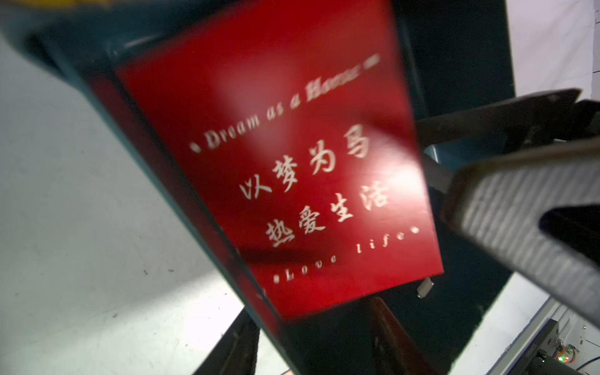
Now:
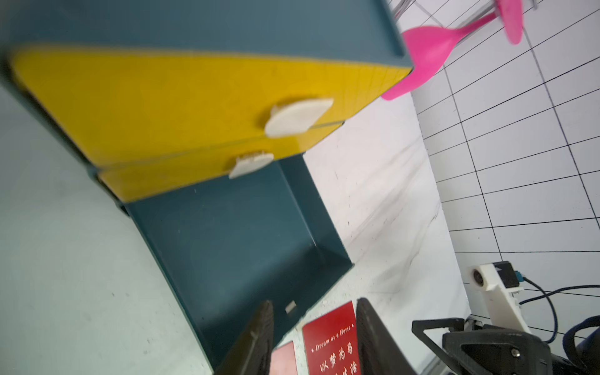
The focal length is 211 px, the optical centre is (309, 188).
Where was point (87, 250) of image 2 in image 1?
[79, 205]
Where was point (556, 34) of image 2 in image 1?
out of view
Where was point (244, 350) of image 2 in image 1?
on the gripper
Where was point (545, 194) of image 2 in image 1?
out of view
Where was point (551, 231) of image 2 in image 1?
out of view
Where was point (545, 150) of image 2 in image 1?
out of view
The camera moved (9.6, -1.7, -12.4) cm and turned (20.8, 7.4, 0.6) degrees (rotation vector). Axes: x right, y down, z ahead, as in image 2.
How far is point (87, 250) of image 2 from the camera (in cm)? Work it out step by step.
Same point in image 1: (79, 205)
Lens distortion: small
Corrected for the turn = (79, 205) rotated by (-20.8, -7.4, -0.6) degrees = (-25, 304)
Shift in x = -25 - 87 = -112 px
Pixels from centre = -25 - 309 = -334 px
Depth = (focal length × move right - pixels from centre × move ahead) / shift = (211 × 9.6 - (-334) × (-12.4)) / (-112) = (2025.6 - 4141.6) / (-112) = -2116 / (-112) = 18.9 cm
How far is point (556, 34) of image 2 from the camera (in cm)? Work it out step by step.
Same point in image 1: out of view, so can't triangulate
Depth ≈ 42.6 cm
